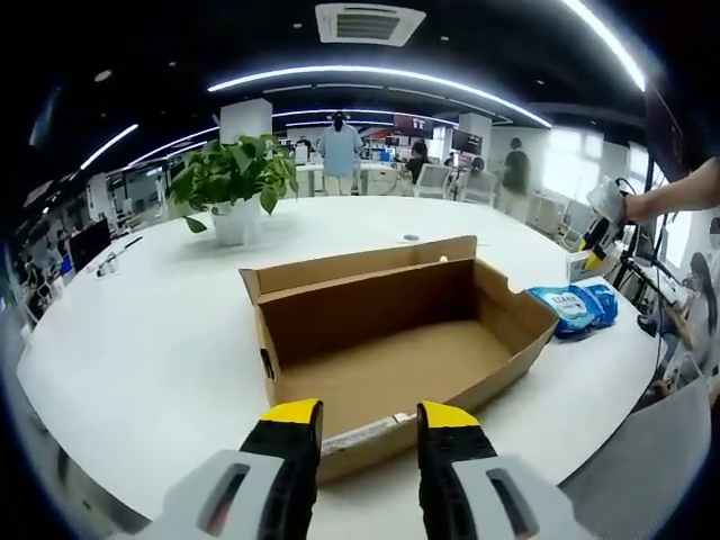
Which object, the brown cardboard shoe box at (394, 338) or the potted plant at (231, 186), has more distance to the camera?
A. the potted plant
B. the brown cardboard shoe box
A
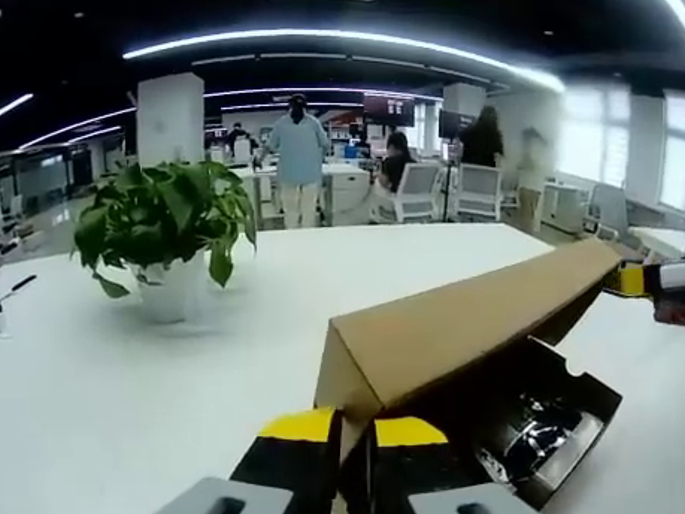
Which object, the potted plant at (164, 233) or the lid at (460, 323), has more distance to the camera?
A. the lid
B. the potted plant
B
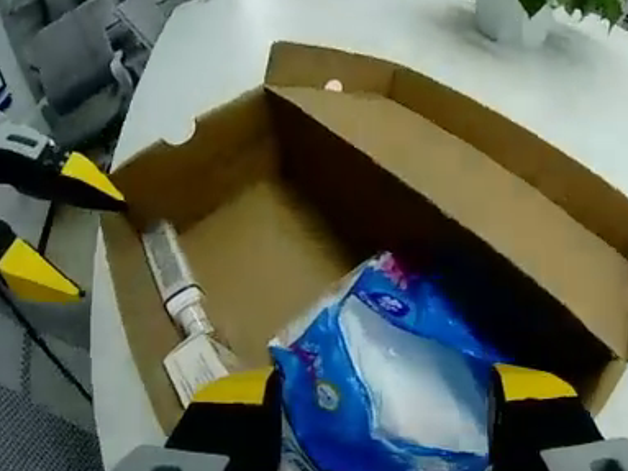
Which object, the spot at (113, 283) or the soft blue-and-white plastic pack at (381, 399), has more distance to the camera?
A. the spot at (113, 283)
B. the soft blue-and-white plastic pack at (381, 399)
A
